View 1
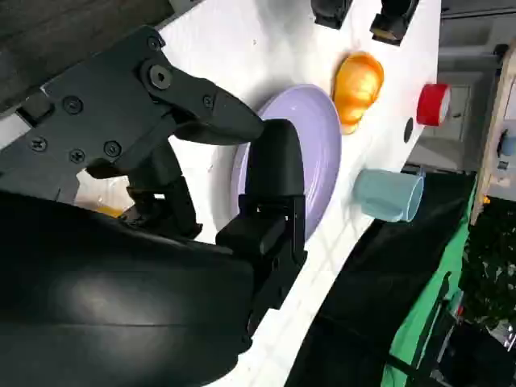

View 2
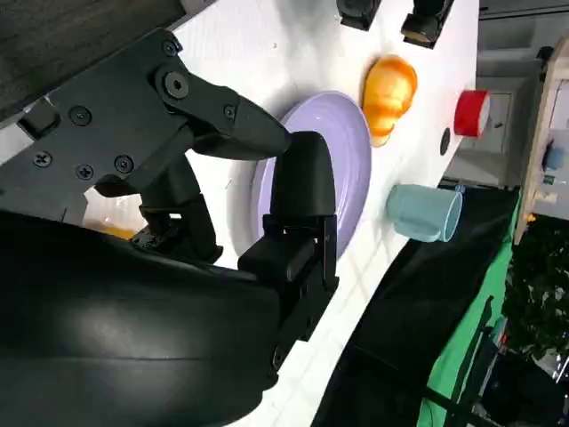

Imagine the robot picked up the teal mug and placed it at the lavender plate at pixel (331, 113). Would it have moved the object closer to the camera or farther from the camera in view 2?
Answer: Closer
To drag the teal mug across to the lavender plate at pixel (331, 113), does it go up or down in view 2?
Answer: Up
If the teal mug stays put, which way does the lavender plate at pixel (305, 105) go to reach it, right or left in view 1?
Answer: Right
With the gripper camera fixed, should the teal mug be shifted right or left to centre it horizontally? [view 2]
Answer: Left
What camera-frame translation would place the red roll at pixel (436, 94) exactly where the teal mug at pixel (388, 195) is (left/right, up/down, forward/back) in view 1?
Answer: Left by 180 millimeters, down by 222 millimeters and back by 176 millimeters
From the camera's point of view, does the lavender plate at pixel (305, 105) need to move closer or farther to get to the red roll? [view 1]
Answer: Farther
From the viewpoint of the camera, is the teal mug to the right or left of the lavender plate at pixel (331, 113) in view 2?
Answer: Right
